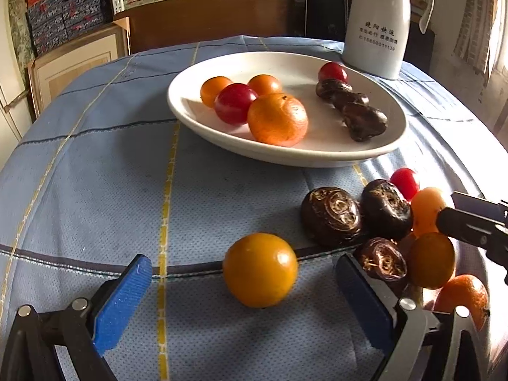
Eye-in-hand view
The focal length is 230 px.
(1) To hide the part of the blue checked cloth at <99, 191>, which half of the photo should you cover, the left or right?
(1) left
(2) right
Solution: (1) left
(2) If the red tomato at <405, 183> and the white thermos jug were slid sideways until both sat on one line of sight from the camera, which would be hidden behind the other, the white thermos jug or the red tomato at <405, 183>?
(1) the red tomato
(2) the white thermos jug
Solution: (2) the white thermos jug
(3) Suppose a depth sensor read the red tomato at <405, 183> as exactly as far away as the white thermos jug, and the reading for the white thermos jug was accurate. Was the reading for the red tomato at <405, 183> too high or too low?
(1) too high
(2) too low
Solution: (1) too high
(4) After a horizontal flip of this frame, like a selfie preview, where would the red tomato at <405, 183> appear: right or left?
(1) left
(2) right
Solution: (1) left
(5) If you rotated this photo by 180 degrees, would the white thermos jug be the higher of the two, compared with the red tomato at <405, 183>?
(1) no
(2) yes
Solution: (1) no
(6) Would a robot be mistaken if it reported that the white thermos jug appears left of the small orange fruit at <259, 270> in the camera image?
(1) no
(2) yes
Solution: (2) yes
